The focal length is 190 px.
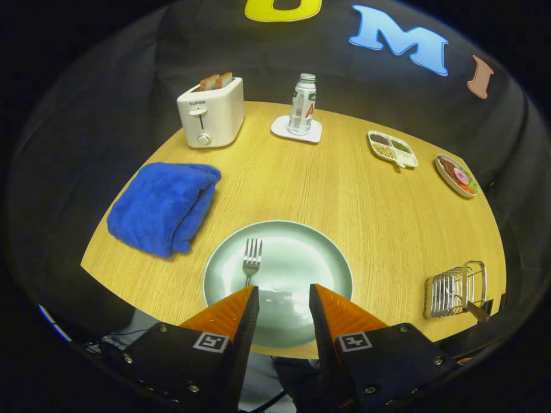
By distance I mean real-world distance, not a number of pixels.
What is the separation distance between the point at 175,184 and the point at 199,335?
9.58 inches

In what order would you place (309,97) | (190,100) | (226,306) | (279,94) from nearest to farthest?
(226,306) < (190,100) < (309,97) < (279,94)

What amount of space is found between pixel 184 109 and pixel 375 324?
1.484ft

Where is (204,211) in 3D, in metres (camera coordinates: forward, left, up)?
(0.268, 0.106, -0.008)

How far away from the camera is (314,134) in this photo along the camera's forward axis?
469 millimetres

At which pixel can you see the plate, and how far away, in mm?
(318, 253), 262 mm

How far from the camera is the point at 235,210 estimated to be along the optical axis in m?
0.314

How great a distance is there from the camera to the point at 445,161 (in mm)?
438

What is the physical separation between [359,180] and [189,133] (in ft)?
1.308

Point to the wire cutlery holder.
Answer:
(455, 291)

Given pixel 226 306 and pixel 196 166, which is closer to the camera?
pixel 226 306

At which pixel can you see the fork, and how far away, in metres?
(252, 259), 0.254 metres

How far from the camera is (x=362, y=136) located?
20.30 inches

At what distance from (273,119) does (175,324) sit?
2.038 ft

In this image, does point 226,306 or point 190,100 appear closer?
point 226,306

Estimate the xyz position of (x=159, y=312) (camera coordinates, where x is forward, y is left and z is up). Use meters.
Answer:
(0.194, 0.179, -0.179)

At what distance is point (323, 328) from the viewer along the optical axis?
80 millimetres

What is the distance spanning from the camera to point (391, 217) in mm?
323

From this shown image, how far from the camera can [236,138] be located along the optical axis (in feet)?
1.456

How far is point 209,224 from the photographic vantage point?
11.57 inches
